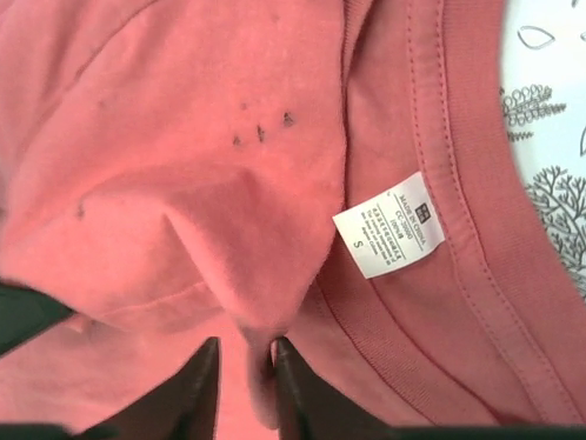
Could you check if the cloth at pixel (147,161) is to the left or right of the white label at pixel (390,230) in this image? Answer: left
Is the width of the white label under 6 centimeters? Return a boolean. Answer: true
Compared to the cloth at pixel (147,161), which way vertically is the white label in the image, down or up? Answer: down
